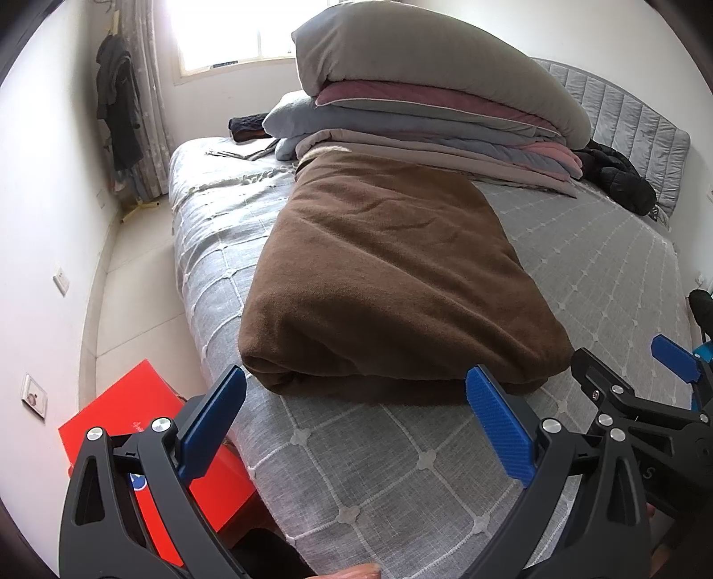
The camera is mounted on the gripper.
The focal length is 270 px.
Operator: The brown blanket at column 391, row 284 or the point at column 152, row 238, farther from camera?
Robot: point at column 152, row 238
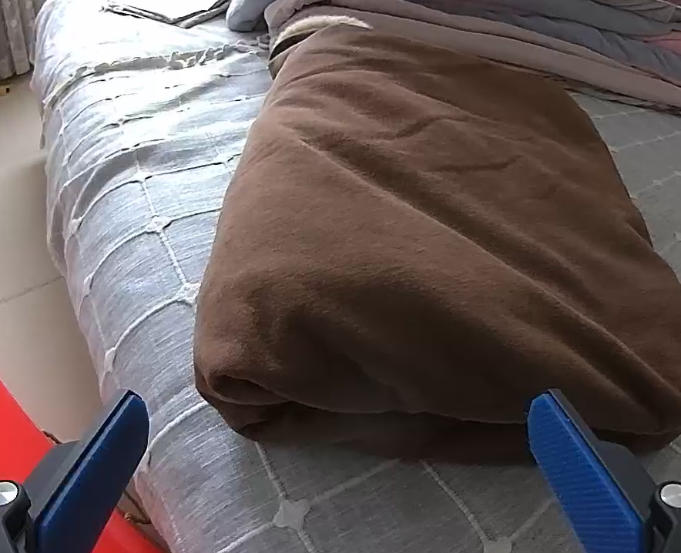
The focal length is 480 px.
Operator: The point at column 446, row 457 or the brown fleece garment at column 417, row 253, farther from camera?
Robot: point at column 446, row 457
